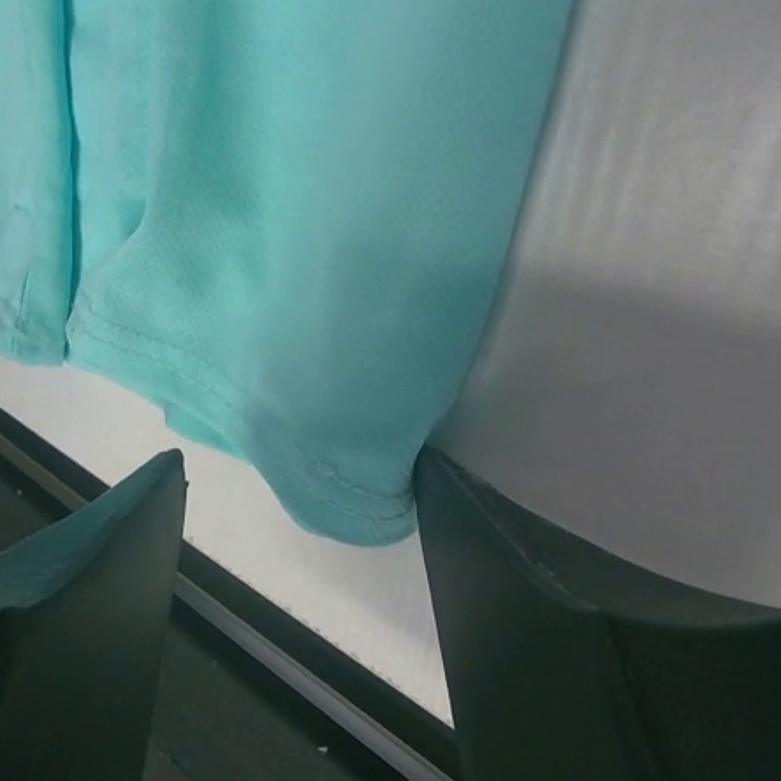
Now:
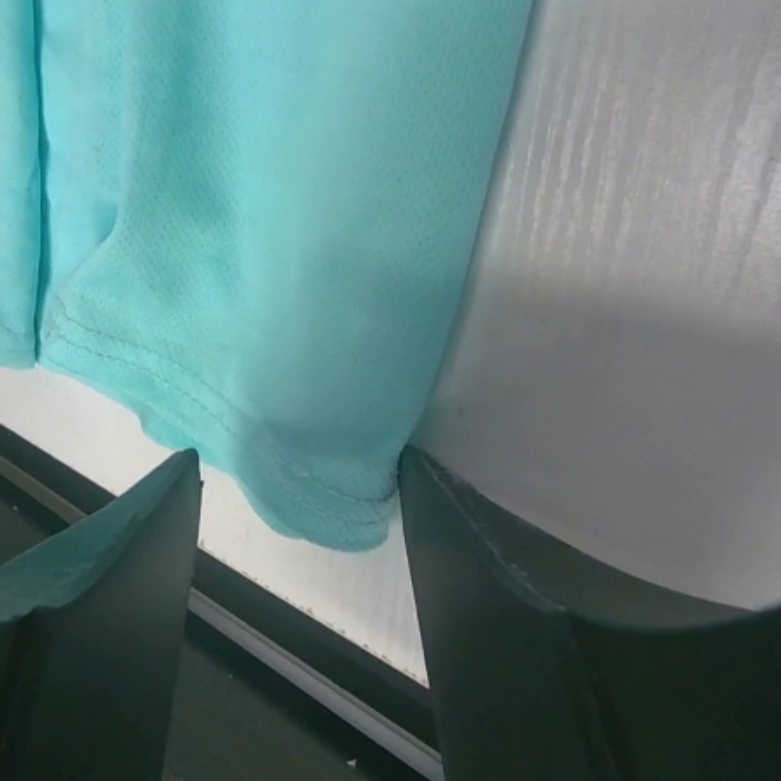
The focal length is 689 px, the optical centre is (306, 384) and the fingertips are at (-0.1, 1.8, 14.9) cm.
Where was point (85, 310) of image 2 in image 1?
[110, 305]
